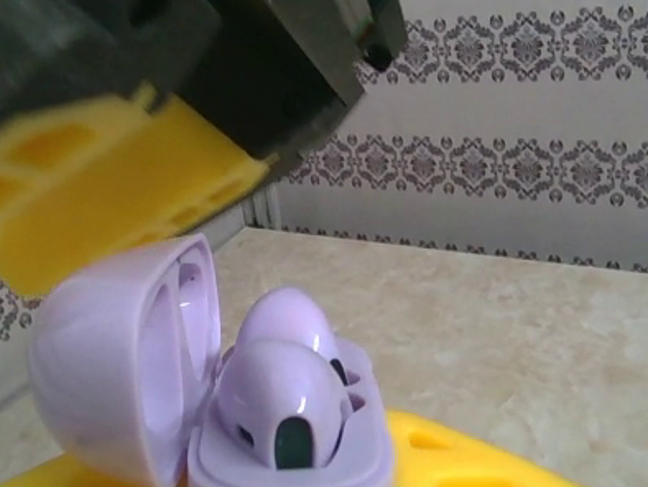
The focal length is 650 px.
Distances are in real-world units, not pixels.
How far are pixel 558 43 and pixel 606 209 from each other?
0.181m

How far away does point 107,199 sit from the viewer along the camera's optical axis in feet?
0.444

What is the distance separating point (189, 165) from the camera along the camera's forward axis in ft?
0.433

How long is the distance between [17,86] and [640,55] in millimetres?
658

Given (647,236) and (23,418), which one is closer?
(23,418)

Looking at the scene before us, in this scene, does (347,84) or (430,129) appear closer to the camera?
(347,84)

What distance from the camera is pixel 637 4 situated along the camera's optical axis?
593 millimetres

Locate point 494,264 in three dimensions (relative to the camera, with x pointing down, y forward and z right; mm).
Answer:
(20, 678, 174)

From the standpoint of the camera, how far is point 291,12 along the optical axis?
86 millimetres

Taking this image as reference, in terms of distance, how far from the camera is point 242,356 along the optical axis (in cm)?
6.5

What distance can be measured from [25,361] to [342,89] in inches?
22.78

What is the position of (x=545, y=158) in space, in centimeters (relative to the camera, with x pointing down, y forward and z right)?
(-9.1, 69.7, 23.5)

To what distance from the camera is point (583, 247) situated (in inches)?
28.31

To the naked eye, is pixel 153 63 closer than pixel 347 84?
Yes

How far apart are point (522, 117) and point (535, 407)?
0.330 m

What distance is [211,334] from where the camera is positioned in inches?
3.41

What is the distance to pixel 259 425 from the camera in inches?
2.41

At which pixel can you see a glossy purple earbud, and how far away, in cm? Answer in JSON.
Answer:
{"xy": [285, 402], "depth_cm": 6.1}
